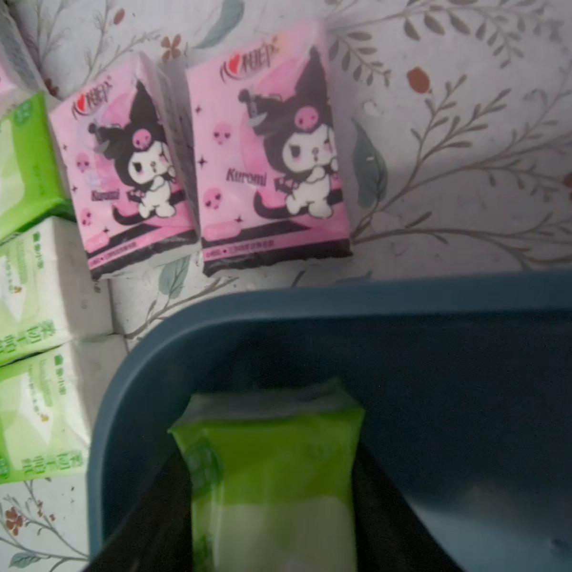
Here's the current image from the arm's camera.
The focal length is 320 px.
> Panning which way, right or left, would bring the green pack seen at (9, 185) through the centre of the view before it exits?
Left
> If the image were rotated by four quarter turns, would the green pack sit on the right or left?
Left
